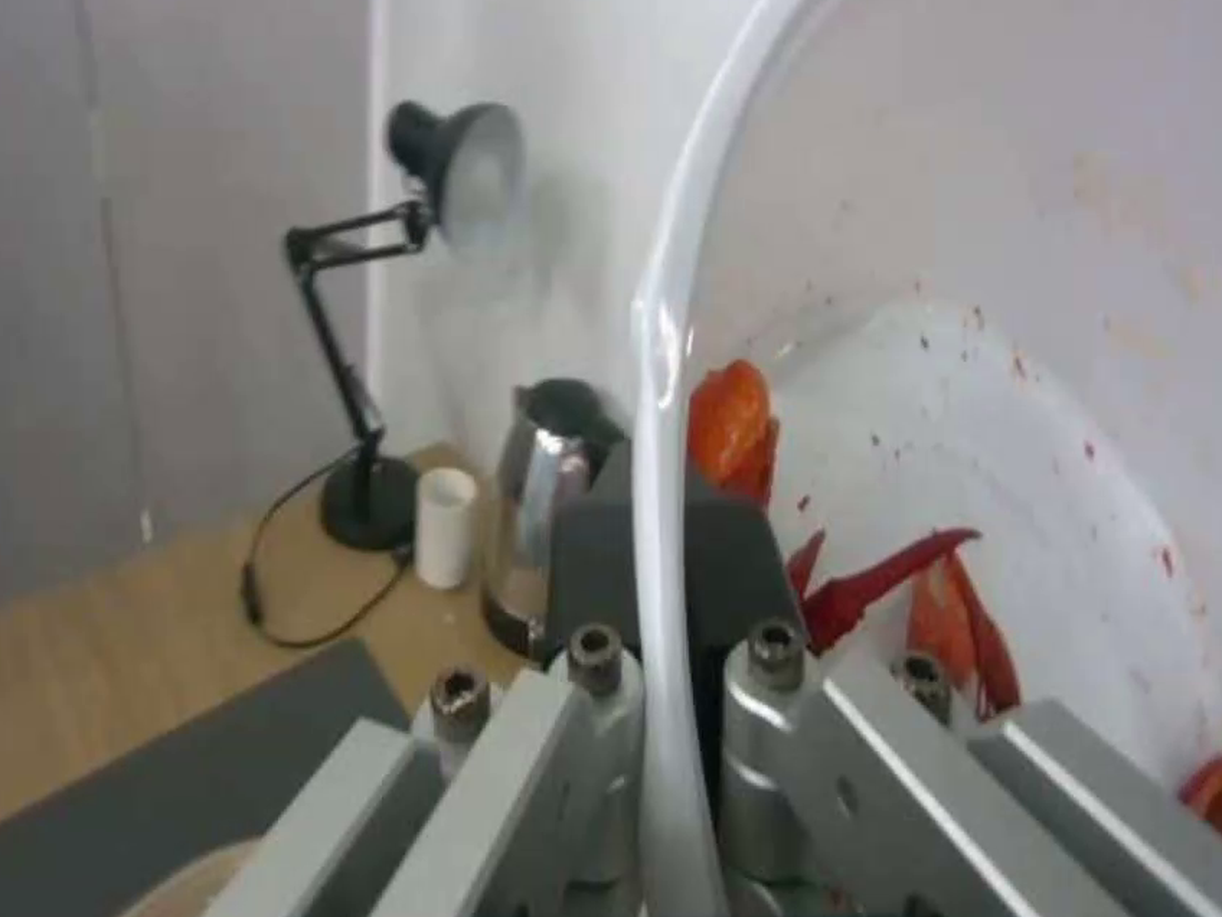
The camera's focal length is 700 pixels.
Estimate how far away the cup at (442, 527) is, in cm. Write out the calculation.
Physical size ≈ 6.8 cm
Endpoints: (417, 526), (473, 530)
Apparent size = sqrt((473 - 417)^2 + (530 - 526)^2) = 56 px
Distance = focal length * physical size / apparent size = 700 * 6.8 / 56 = 85.0 cm
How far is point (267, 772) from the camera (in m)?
0.654
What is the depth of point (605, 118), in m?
0.771
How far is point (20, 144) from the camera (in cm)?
95.6
